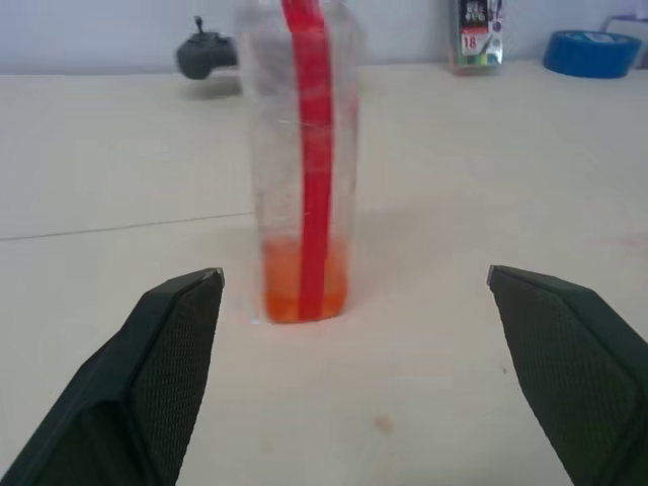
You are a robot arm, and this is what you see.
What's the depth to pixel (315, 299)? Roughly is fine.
Approx. 20 cm
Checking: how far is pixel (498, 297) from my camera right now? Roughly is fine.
Approx. 10 cm
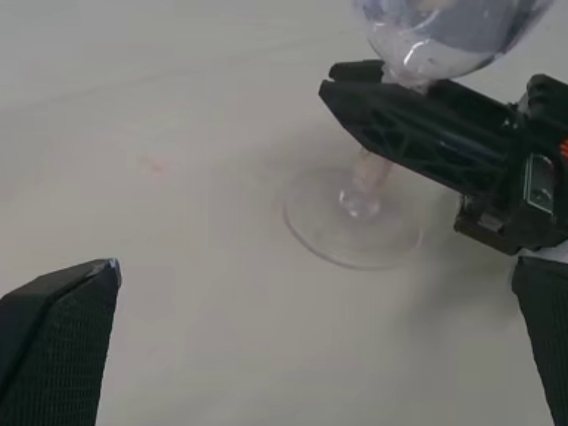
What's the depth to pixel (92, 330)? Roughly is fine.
Approx. 9 cm
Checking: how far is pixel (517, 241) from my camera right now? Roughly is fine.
Approx. 22 cm
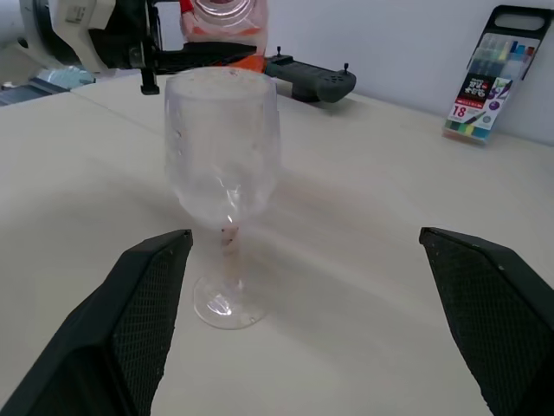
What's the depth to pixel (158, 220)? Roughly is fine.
Approx. 35 cm
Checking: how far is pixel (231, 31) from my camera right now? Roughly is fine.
Approx. 25 cm
